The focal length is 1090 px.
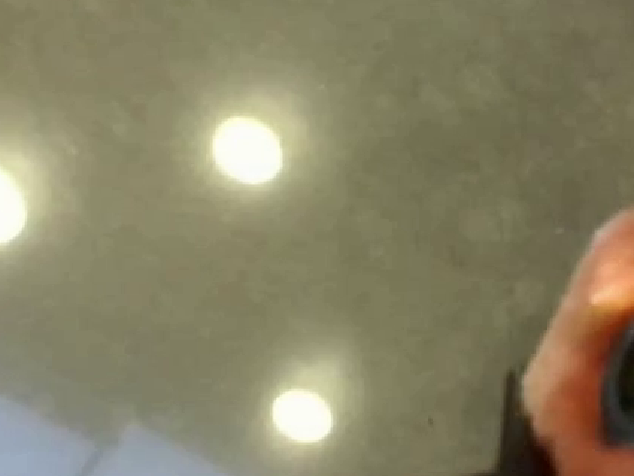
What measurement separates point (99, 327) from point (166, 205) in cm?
5.2

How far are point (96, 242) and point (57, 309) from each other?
3.0cm

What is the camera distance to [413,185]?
272mm

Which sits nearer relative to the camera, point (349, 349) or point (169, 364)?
point (349, 349)

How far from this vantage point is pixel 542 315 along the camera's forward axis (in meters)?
0.277

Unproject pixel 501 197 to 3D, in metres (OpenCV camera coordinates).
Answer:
(0.044, -0.010, 0.265)

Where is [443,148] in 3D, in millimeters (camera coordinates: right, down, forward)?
(30, -21, 263)

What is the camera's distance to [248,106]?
277mm

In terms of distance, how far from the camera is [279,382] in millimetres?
320

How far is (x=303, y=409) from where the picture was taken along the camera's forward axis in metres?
0.323

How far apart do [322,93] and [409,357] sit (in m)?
0.077

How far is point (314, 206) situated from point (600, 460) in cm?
17.0

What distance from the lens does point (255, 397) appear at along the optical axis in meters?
0.326

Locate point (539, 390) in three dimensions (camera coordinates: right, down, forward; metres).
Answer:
(0.028, 0.020, 0.138)

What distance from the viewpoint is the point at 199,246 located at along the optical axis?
30.4cm

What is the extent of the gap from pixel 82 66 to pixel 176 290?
64mm

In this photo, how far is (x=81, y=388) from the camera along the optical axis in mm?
348

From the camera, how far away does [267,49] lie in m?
0.267

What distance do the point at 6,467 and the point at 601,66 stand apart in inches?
9.48
